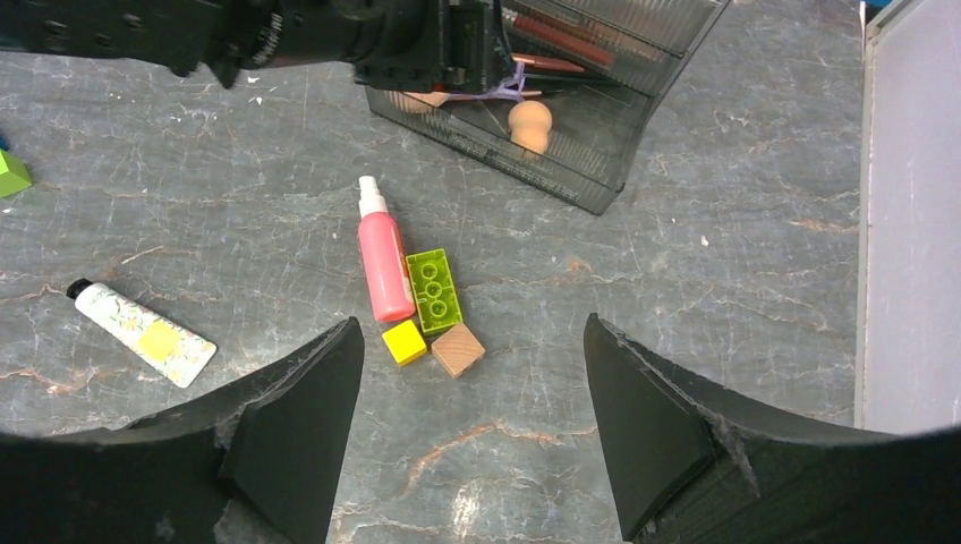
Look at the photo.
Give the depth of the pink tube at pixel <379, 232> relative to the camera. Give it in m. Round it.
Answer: 0.39
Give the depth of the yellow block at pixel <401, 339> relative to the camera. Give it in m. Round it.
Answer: 0.37
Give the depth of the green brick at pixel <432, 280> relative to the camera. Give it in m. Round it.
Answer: 0.39
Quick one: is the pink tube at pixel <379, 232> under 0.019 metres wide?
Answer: no
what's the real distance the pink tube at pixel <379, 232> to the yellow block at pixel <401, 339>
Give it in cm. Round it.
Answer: 9
